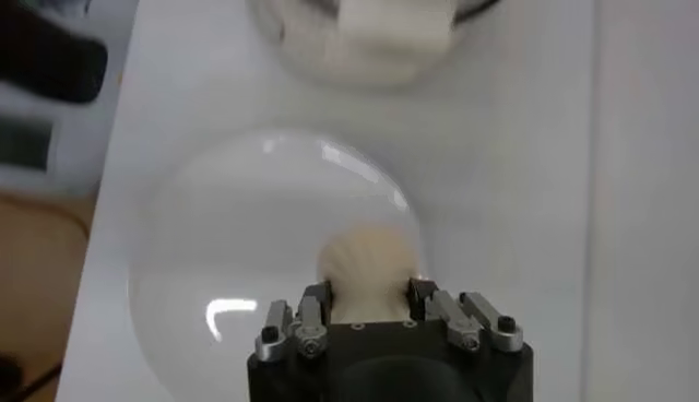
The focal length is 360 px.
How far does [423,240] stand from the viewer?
444 millimetres

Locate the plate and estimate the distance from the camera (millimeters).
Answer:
[220, 273], 392 millimeters

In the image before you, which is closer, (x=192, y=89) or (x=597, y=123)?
(x=192, y=89)

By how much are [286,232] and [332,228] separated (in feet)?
0.17

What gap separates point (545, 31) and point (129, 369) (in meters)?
0.67

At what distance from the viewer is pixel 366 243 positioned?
0.24 meters

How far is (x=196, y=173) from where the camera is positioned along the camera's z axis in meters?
0.38

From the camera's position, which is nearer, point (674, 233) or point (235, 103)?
point (235, 103)

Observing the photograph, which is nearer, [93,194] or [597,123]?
[597,123]

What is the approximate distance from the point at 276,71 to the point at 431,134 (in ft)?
0.68

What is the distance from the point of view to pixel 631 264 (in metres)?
0.50

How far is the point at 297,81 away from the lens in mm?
435

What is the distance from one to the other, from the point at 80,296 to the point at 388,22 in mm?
390

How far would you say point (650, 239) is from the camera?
1.657ft

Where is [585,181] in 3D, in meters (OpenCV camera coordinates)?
(0.324, -0.036, 0.497)

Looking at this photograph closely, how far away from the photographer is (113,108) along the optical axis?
861 millimetres

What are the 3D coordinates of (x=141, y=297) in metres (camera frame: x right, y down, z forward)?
(-0.217, 0.092, 0.367)

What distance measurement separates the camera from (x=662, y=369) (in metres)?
0.49
